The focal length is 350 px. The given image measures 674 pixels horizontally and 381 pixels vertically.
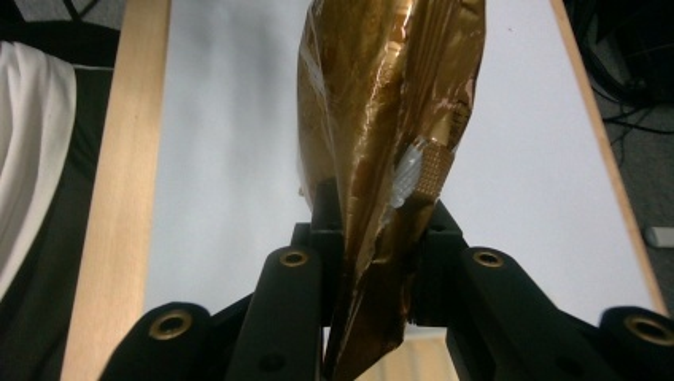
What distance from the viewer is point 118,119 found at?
1.076 feet

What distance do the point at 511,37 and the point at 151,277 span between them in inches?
19.46

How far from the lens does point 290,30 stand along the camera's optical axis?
0.380 meters

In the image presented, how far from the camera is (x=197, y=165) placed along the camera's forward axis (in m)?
0.312

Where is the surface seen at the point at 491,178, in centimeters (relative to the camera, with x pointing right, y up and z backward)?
(16.8, 1.2, -37.3)

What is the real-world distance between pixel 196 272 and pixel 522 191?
33.8 centimetres

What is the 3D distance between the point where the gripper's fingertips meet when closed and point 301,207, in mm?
212

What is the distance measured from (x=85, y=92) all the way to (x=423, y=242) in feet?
1.395

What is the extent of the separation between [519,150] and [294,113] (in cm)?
25.6

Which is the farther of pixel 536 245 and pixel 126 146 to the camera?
pixel 536 245

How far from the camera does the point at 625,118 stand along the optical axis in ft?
4.482

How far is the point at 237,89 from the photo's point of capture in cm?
34.5

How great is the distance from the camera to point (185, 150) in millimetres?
314

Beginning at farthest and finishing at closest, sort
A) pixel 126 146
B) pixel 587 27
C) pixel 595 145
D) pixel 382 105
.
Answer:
pixel 587 27 > pixel 595 145 > pixel 126 146 > pixel 382 105

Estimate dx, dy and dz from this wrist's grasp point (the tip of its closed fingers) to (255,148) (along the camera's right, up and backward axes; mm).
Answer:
(-86, 46, -216)

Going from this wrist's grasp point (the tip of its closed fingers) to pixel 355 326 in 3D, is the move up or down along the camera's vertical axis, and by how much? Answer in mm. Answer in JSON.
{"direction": "down", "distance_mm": 24}

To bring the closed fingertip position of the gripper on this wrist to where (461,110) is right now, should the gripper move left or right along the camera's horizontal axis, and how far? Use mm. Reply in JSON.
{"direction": "right", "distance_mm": 17}

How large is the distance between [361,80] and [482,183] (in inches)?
13.15

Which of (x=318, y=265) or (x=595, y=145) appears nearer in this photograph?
(x=318, y=265)

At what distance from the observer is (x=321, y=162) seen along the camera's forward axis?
10.6cm

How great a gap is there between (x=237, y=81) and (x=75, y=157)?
6.93 inches

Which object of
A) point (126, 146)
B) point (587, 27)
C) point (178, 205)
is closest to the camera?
point (178, 205)

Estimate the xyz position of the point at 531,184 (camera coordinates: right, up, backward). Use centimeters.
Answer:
(21.7, 0.6, -38.2)

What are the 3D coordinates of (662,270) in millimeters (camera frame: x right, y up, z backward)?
(1112, -276, -1173)

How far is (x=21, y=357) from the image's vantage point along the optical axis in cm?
27.6

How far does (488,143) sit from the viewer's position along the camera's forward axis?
0.387 m

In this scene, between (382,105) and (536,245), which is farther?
(536,245)
